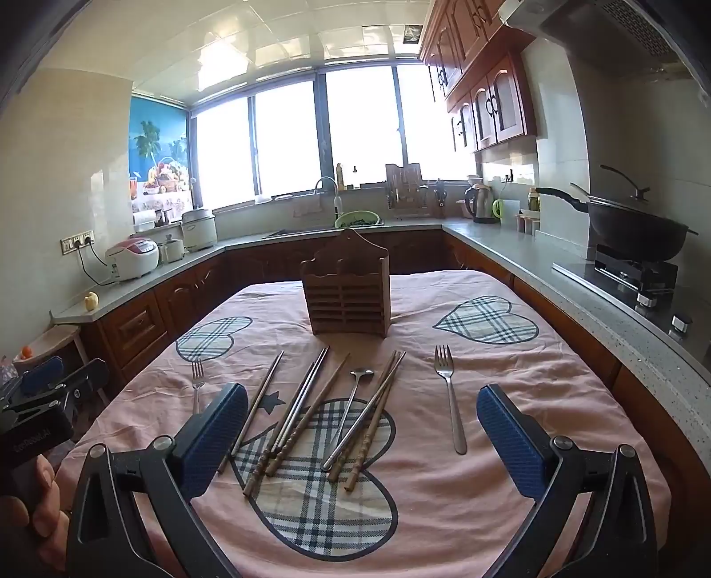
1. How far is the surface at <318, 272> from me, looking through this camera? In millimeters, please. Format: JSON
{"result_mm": 486}
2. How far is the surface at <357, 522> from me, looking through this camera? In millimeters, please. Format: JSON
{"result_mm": 172}
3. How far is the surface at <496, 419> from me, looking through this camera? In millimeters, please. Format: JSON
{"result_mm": 91}
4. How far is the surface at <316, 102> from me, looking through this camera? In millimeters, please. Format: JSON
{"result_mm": 1767}
